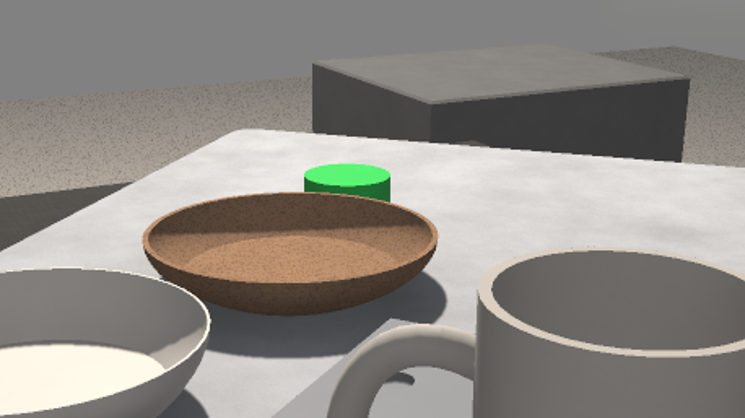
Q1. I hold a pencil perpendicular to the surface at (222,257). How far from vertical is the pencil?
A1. 0 degrees

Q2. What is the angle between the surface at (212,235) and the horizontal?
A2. 40 degrees

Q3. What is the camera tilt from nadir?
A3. 73 degrees

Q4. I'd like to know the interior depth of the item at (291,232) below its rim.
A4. 2 centimetres

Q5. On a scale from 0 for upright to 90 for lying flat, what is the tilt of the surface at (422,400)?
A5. 90 degrees

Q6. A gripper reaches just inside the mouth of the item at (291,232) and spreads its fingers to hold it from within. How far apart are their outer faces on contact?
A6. 13 centimetres

